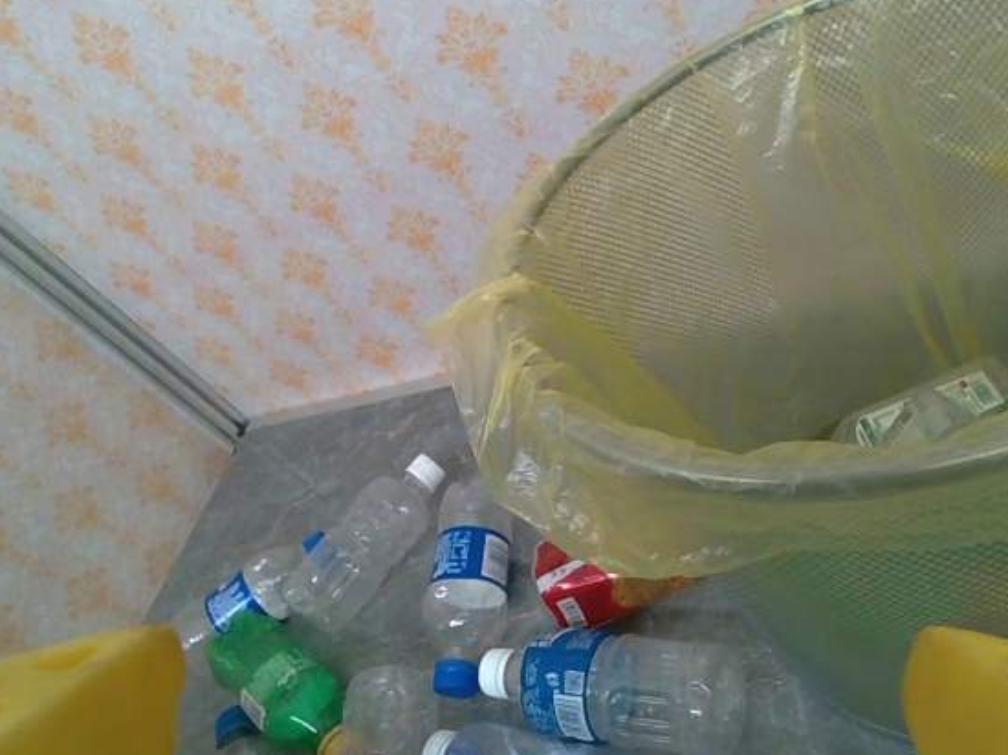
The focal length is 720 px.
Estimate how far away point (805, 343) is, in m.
0.421
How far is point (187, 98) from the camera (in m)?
0.604
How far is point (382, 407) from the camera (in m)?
0.796
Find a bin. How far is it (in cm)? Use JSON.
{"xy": [574, 426], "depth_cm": 21.5}
